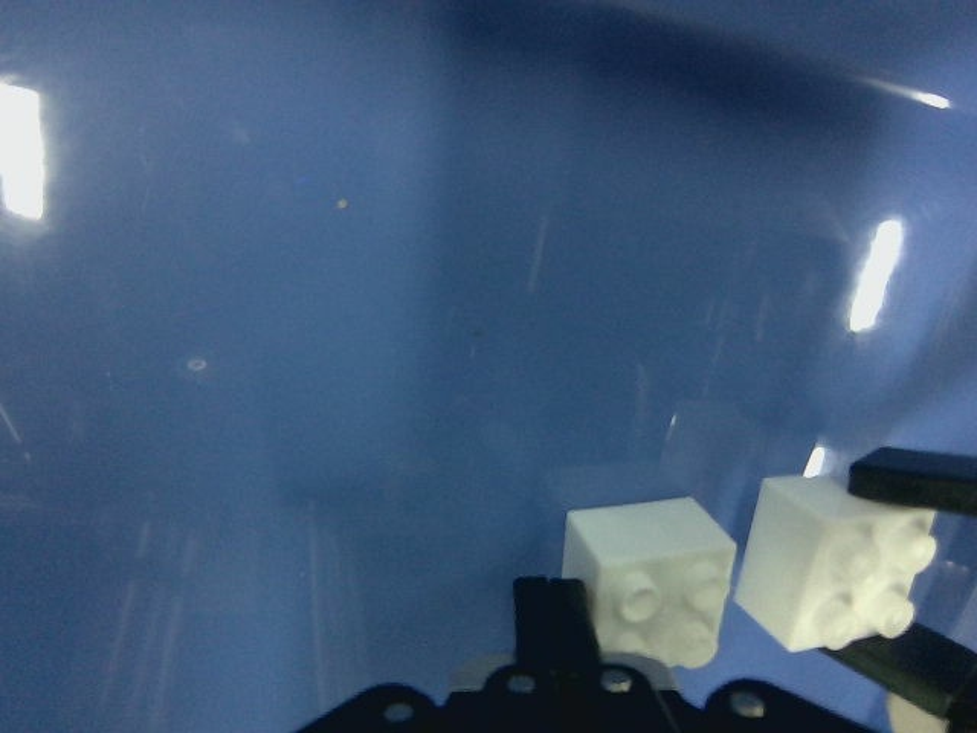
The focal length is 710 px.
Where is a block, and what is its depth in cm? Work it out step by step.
Pixel: (652, 564)
Opposite edges: (562, 570), (729, 586)
Apparent size = √((729 − 562)² + (586 − 570)²) = 168 px
True size ≈ 3.7 cm
Depth = focal length × true size ÷ apparent size = 710 × 3.7 ÷ 168 = 15.6 cm
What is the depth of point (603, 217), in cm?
13.8
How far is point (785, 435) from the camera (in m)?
0.172
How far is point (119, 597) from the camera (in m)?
0.140
